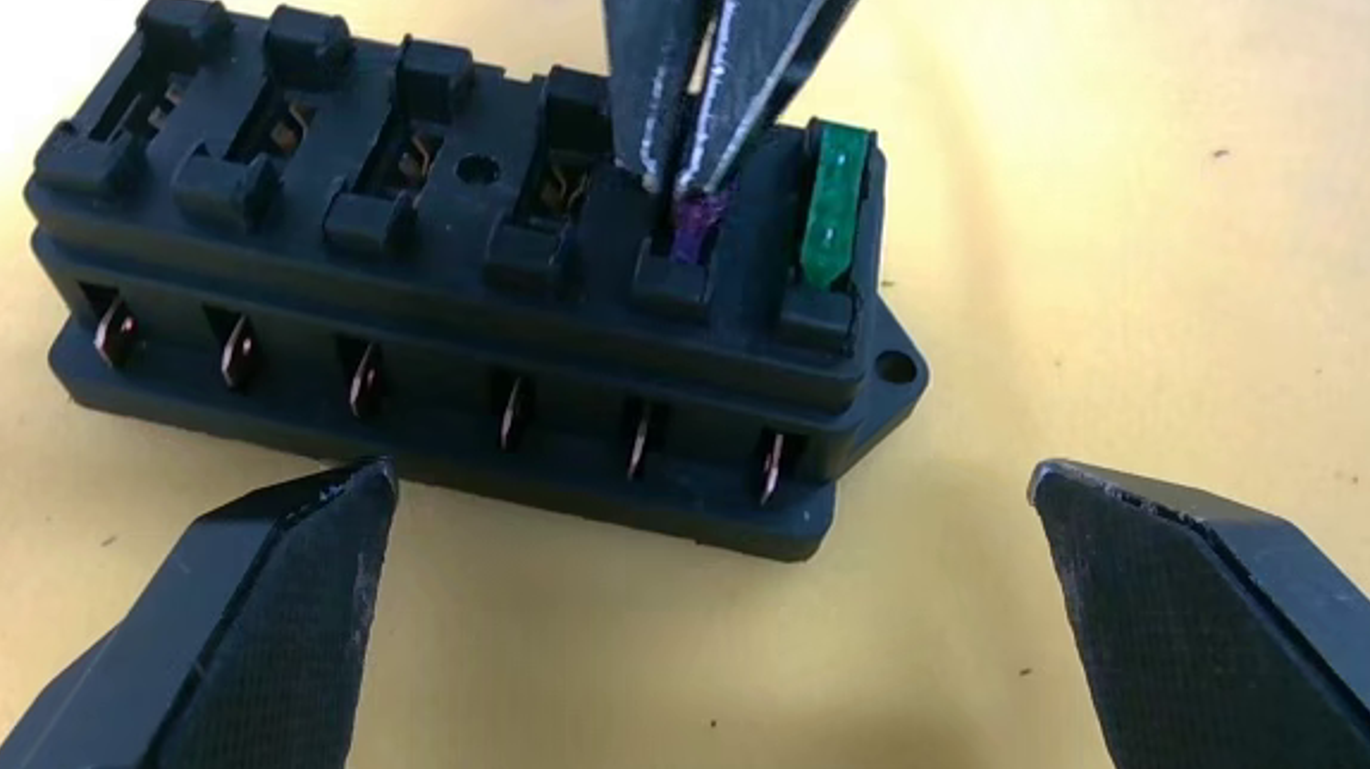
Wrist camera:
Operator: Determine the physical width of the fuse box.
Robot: Roughly 4.8cm.
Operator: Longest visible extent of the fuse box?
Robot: Roughly 10.4cm.
